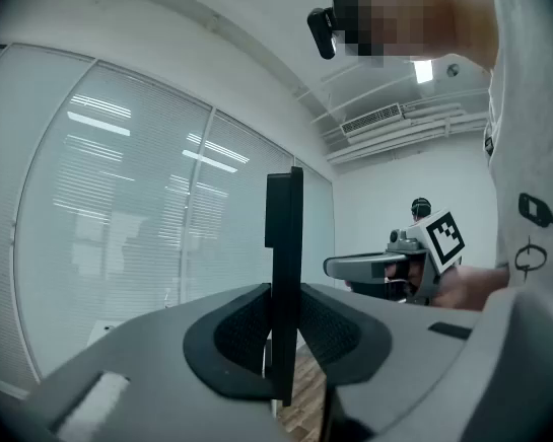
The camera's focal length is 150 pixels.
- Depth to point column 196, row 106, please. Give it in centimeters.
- roughly 99.0 centimeters
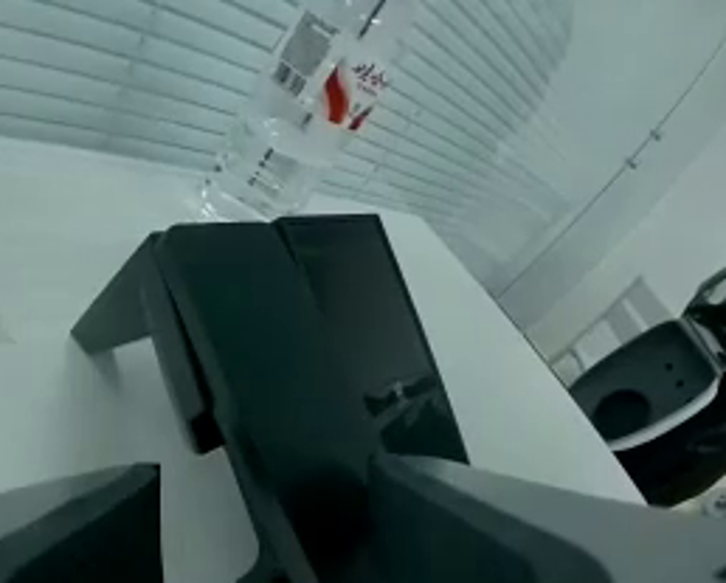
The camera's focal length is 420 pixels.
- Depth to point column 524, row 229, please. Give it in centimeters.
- roughly 107.8 centimeters
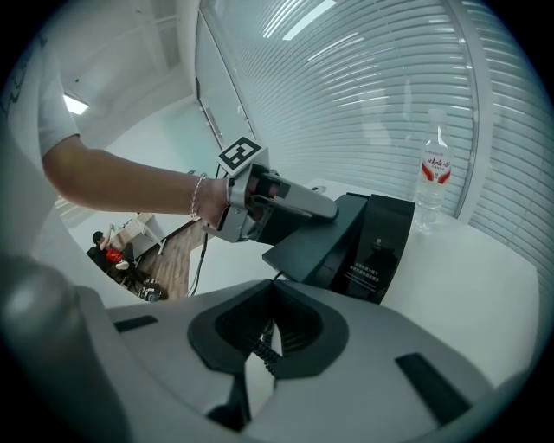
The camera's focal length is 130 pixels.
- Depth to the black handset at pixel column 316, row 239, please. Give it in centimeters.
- roughly 14.7 centimeters
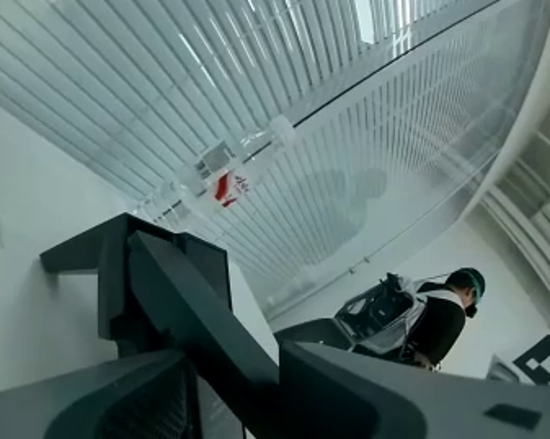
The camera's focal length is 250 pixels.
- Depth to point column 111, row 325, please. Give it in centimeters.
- roughly 9.8 centimeters
